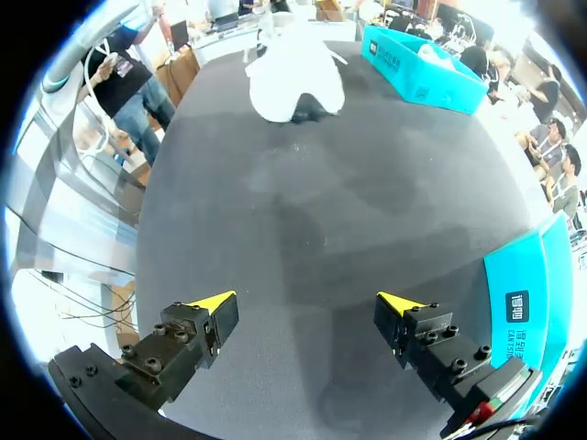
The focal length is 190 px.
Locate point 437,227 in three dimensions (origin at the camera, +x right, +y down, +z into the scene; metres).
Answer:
(0.215, 0.004, 0.263)

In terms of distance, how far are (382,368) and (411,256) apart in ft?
0.553

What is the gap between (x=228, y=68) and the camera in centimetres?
49.0

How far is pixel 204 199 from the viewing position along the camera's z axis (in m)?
0.294

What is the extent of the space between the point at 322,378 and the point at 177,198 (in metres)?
0.379

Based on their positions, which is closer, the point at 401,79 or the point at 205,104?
the point at 401,79

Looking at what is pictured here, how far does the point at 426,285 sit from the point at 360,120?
0.332 metres

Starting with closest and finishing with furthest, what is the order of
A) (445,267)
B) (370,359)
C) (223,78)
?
(370,359), (445,267), (223,78)

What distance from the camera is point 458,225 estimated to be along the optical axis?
0.862 feet

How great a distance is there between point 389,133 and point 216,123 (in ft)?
1.239

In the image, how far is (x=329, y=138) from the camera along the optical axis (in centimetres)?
32.8

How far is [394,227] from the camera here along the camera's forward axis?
26.6 centimetres

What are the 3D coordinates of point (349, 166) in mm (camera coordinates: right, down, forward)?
(72, -98, 305)

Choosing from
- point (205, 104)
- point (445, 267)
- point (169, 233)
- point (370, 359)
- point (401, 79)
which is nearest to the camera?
point (370, 359)

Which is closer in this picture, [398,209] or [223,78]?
[398,209]

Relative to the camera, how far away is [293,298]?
0.783 ft

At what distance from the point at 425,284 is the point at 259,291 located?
238mm

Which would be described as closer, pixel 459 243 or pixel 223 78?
pixel 459 243

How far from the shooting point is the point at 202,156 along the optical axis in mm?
330

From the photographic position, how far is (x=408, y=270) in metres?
0.244

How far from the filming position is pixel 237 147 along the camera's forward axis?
1.085 ft

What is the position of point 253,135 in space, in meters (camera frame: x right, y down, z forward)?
(-0.104, -0.177, 0.339)

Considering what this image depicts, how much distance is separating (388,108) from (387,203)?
0.263 m
